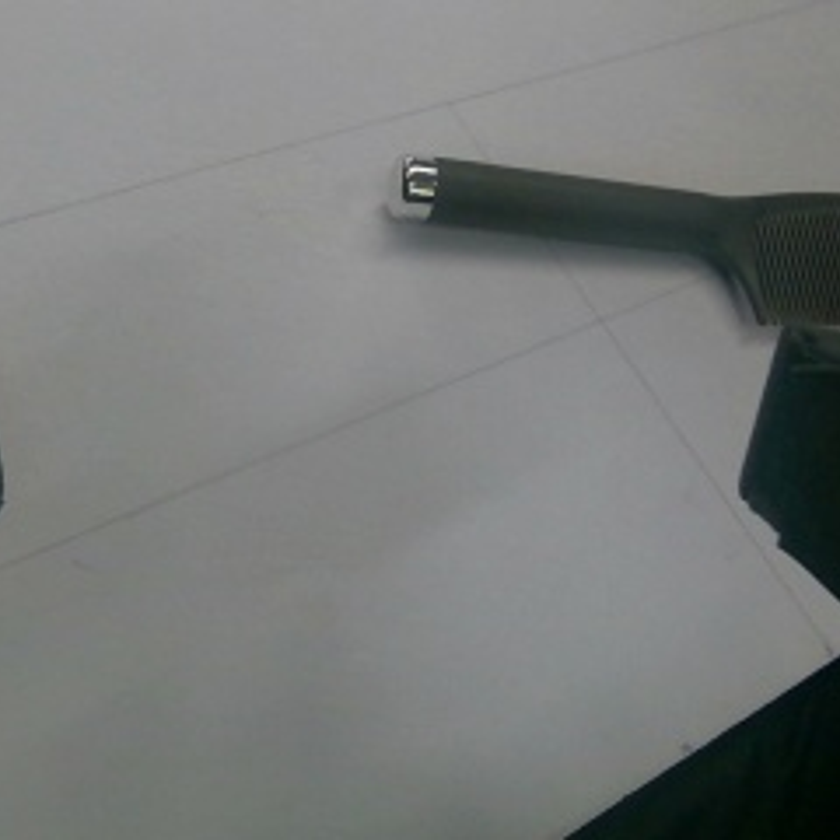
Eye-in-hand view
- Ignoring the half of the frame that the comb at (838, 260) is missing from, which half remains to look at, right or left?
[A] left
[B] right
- B
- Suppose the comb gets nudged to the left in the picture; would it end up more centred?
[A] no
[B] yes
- B
